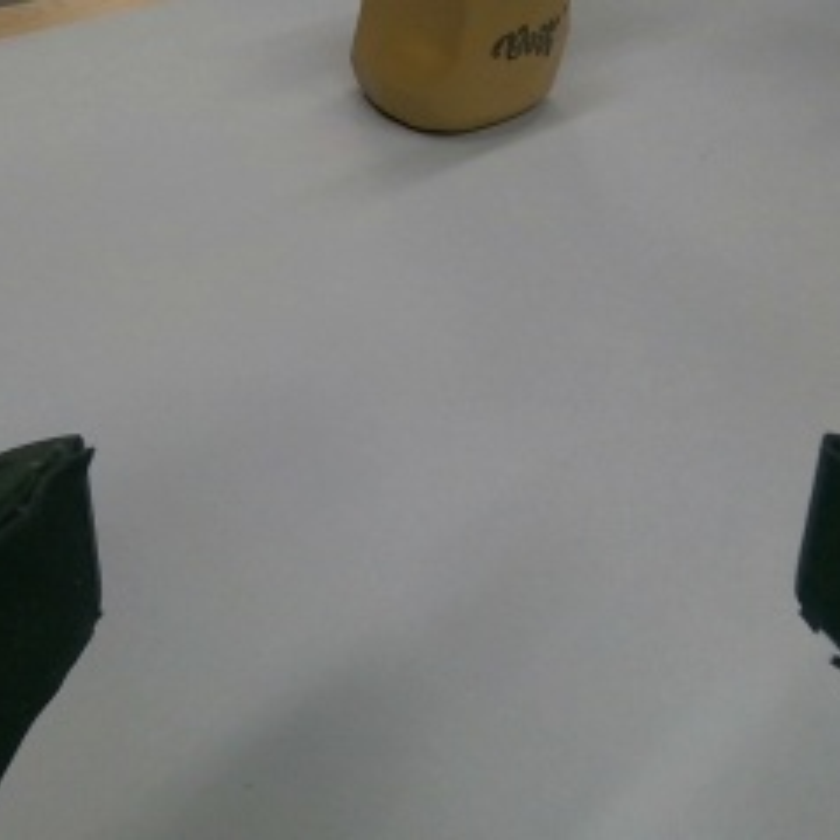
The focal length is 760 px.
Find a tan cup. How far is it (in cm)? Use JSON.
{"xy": [456, 61], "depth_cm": 27.1}
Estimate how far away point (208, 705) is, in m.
0.140
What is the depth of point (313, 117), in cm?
30.1
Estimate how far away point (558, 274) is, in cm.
23.6
